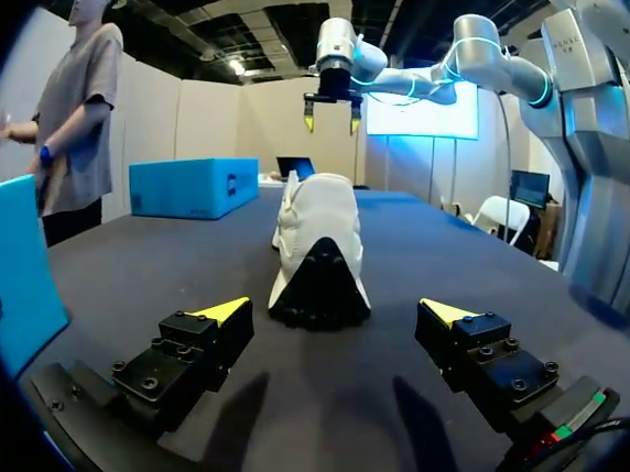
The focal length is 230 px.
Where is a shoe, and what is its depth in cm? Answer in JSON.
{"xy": [317, 294], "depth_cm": 17.2}
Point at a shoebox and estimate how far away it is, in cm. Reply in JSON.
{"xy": [199, 189], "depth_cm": 46.5}
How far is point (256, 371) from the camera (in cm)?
12.5
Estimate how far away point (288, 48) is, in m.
3.975
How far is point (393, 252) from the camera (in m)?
0.360
